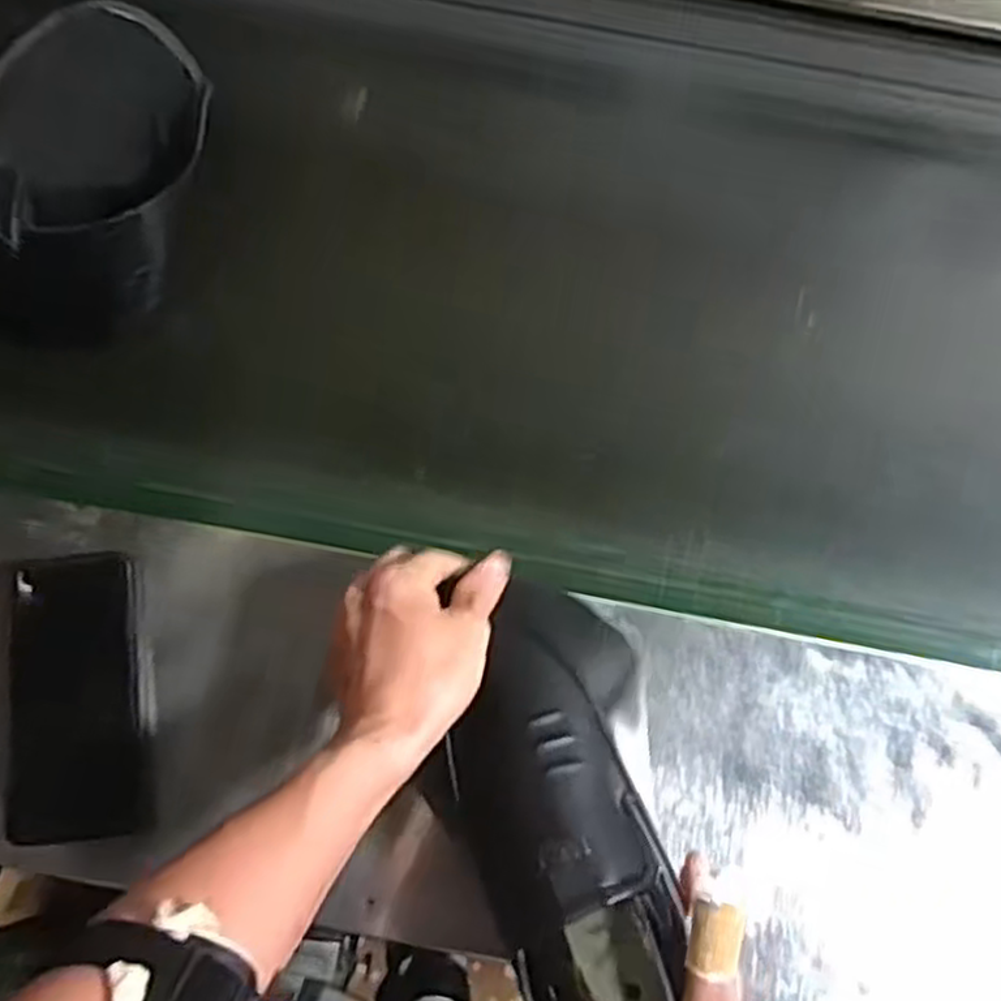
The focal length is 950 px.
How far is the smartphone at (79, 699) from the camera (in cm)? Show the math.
Edges: (81, 554), (79, 841)
Actual size parallel to the image plane ≈ 17.3 cm
Size in pixels = √((81 − 79)² + (841 − 554)²) = 287 px
Distance from the camera = focal length × actual size ÷ size in pixels = 950 × 17.3 ÷ 287 = 57.3 cm
